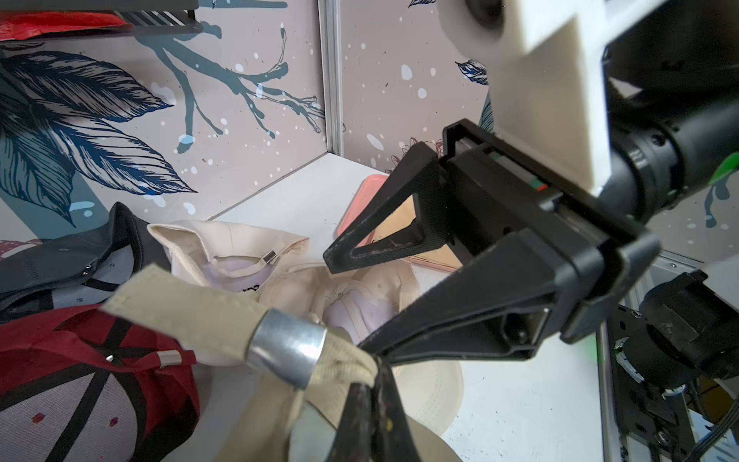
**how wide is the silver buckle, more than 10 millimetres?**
Yep

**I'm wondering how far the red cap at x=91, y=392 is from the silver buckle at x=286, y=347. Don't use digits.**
Three hundred ninety-two millimetres

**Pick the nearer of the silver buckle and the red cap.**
The silver buckle

